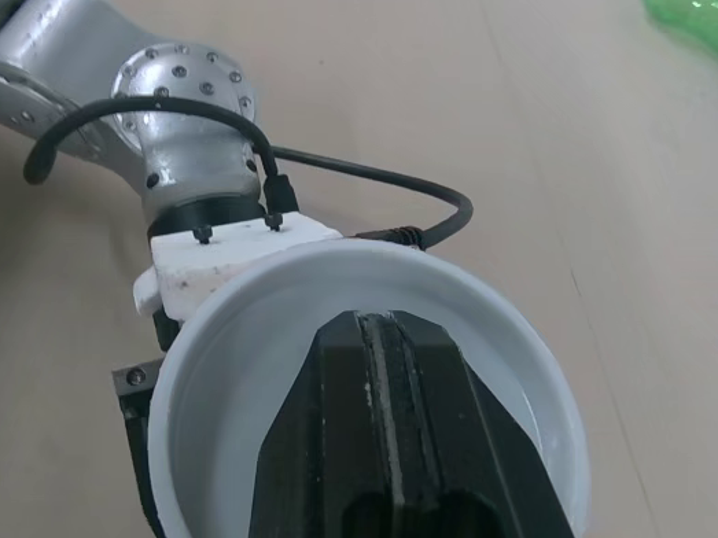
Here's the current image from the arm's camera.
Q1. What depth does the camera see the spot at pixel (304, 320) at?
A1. It's 9.7cm away.

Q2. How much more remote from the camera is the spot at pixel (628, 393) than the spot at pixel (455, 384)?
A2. 20.6cm more distance.

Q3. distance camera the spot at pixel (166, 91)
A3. Around 20.1cm.

